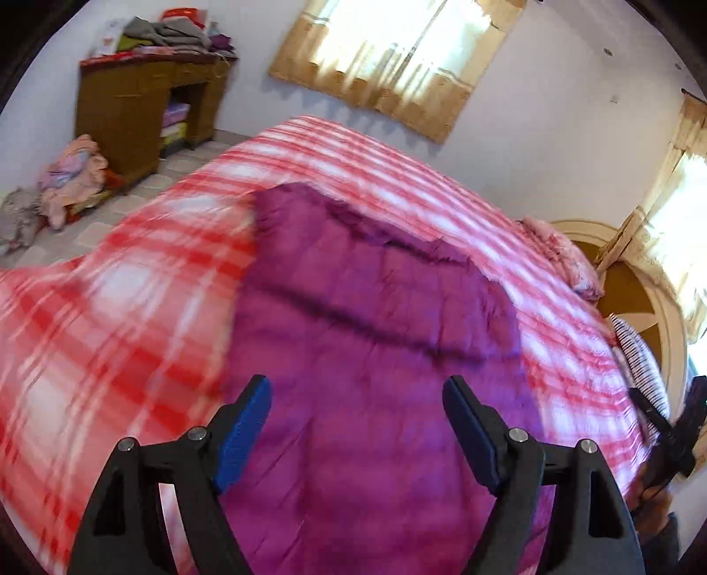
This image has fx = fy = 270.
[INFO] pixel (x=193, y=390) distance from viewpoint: 7 inches
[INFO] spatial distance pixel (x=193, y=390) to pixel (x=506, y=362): 15 inches
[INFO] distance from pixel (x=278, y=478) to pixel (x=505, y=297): 19 inches
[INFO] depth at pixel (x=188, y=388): 7 inches
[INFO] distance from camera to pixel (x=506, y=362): 14 inches
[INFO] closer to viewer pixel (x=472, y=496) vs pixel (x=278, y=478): Pixel (x=278, y=478)
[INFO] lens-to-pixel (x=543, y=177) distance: 72 inches
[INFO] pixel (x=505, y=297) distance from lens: 19 inches
